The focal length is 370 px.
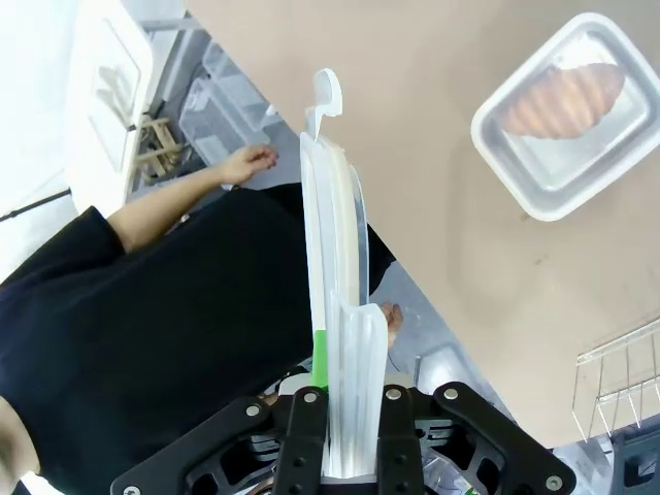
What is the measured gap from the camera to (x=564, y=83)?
27.3 cm

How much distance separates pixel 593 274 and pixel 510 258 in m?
0.108

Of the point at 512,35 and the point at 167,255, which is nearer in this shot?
the point at 512,35

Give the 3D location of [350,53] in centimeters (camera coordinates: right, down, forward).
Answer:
(2.4, -25.3, 43.8)

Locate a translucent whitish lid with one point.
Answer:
[336,309]

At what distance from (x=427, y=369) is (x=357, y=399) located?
71.86 inches

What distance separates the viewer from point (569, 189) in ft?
1.092

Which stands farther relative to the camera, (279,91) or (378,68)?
(279,91)

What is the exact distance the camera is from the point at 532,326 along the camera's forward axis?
1.433 ft

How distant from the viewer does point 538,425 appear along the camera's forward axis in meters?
0.484

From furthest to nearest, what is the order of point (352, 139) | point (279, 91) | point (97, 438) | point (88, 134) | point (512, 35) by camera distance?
1. point (88, 134)
2. point (279, 91)
3. point (352, 139)
4. point (97, 438)
5. point (512, 35)

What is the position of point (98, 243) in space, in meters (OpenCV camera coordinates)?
(-0.361, -0.008, 0.501)

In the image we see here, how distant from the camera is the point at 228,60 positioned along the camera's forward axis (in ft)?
5.950

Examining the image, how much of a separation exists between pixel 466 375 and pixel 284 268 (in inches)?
55.25

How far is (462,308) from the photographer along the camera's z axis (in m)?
0.495

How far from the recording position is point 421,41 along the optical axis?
1.242 feet

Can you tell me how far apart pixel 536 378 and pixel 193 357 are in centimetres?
47.8

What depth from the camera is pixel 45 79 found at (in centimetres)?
120.7
